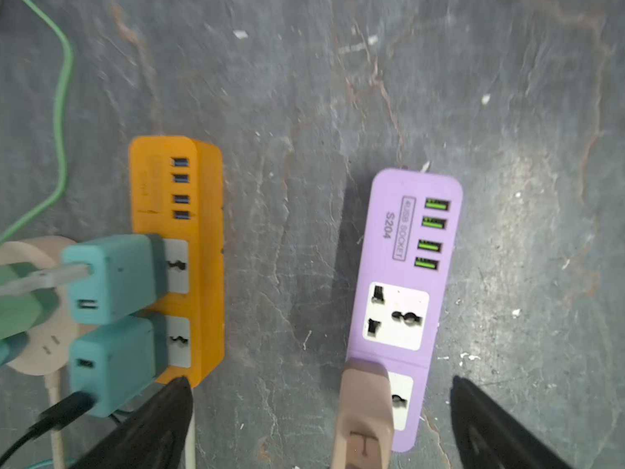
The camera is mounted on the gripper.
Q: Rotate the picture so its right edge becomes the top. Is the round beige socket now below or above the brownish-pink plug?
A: below
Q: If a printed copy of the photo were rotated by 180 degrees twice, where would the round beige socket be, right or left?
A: left
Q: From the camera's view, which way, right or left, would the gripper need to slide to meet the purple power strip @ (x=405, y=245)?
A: right
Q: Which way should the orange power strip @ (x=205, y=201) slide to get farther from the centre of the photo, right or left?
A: left
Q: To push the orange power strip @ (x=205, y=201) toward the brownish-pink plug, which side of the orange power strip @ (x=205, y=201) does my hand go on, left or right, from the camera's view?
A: left
